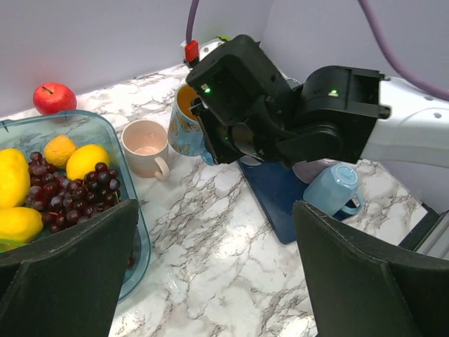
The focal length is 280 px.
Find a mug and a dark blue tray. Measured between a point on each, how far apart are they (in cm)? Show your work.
Mug: at (144, 136), depth ≈ 56.1 cm
Dark blue tray: at (276, 187), depth ≈ 62.3 cm
Offset across the image ≈ 30.2 cm
Depth offset = 62.3 - 56.1 = 6.2 cm
Distance = √(offset across the image² + depth offset²) = √(30.2² + 6.2²) = 30.8 cm
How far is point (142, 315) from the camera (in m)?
0.44
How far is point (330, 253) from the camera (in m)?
0.10
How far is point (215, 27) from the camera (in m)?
0.76
